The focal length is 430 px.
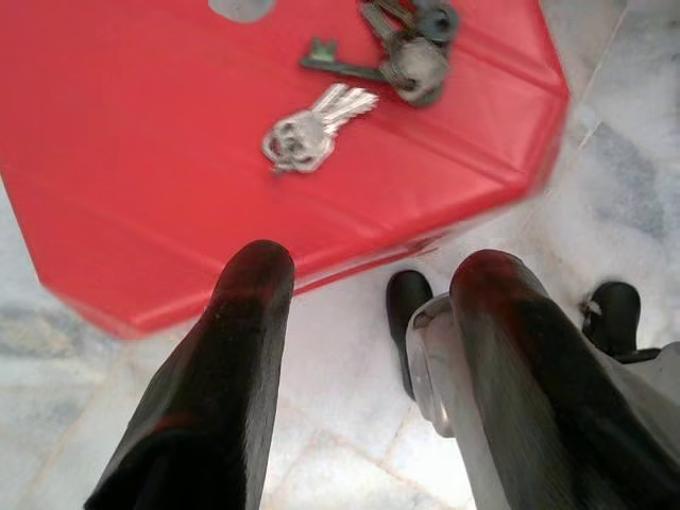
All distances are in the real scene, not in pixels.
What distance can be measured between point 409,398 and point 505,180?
49.4 cm

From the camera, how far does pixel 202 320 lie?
0.070 m

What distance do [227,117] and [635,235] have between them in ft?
2.201

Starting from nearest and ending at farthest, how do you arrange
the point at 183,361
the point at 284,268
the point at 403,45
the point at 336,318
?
the point at 183,361 < the point at 284,268 < the point at 403,45 < the point at 336,318

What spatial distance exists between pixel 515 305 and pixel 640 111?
0.748 m

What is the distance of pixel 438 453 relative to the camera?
25.12 inches

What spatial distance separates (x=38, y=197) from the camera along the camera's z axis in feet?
0.673

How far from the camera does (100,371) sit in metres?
0.632

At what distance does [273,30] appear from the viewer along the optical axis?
205 mm

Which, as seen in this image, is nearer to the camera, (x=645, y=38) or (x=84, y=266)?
(x=84, y=266)

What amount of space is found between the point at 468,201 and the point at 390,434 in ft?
1.695

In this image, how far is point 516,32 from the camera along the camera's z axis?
0.209 meters

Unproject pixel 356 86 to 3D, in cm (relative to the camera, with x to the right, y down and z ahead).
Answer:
(0.5, -8.0, 20.6)

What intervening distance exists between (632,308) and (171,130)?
672mm

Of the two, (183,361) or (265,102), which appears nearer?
(183,361)

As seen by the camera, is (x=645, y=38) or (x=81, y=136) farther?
(x=645, y=38)

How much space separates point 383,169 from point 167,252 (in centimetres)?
11.0

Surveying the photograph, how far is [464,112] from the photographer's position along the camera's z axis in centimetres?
20.8

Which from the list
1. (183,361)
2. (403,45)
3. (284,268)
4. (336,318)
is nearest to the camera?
(183,361)

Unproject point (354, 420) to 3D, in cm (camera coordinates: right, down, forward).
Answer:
(1.2, 24.3, 63.5)

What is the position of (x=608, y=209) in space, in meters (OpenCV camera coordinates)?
(0.398, -0.068, 0.653)

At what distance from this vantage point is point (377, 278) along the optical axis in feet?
2.072

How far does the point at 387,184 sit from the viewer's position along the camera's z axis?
0.207 metres
